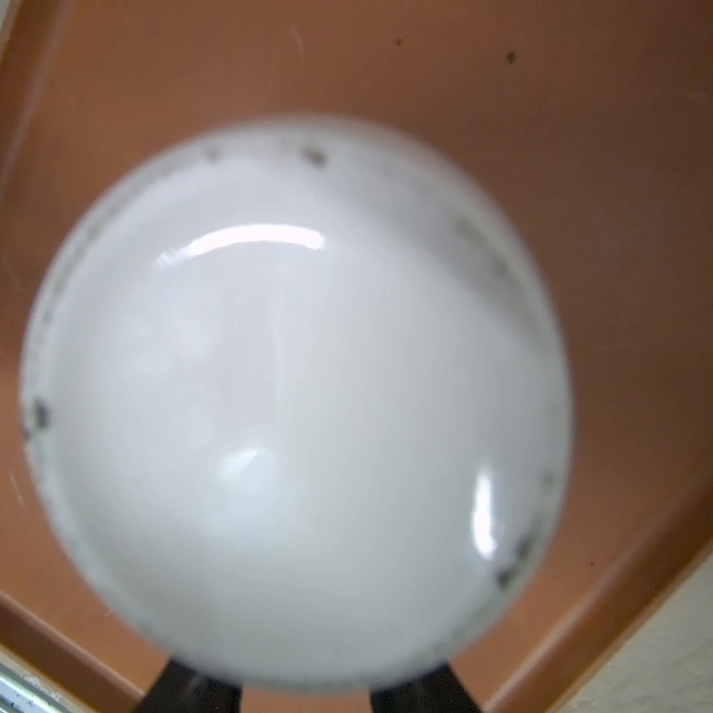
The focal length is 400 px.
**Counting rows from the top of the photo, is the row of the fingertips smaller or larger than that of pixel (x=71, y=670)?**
smaller

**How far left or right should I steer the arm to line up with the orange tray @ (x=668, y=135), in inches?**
right 4.2 inches

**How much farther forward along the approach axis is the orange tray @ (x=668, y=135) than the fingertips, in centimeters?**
6.7 centimeters

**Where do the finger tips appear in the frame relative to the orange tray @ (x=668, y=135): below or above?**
below

